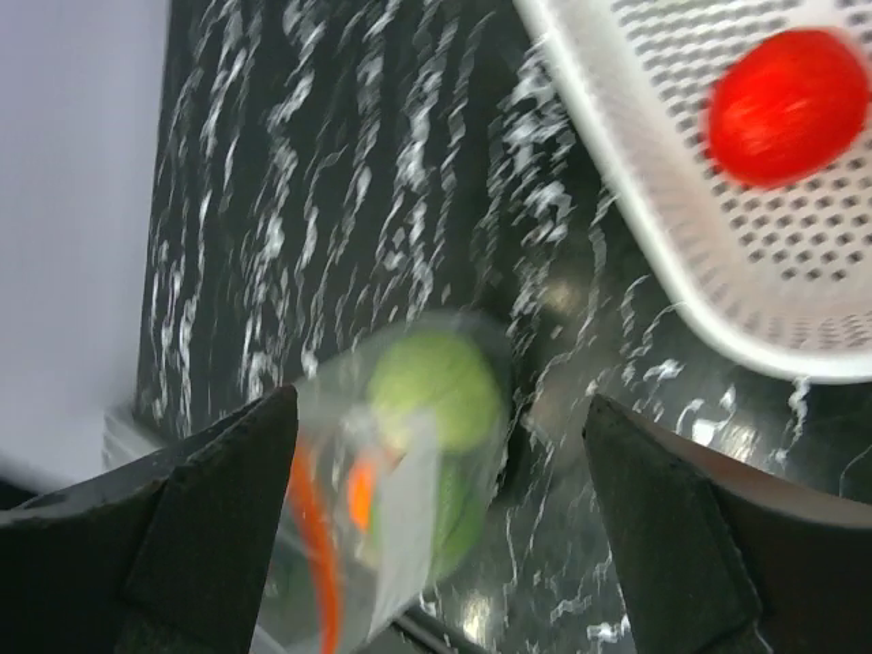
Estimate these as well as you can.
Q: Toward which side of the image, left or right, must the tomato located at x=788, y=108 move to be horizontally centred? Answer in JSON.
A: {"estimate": "left"}
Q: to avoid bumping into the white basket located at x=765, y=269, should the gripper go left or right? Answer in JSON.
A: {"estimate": "left"}
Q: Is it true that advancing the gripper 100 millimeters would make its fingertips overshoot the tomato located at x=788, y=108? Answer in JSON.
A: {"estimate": false}
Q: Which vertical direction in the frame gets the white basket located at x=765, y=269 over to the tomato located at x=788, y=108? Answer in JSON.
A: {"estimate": "up"}
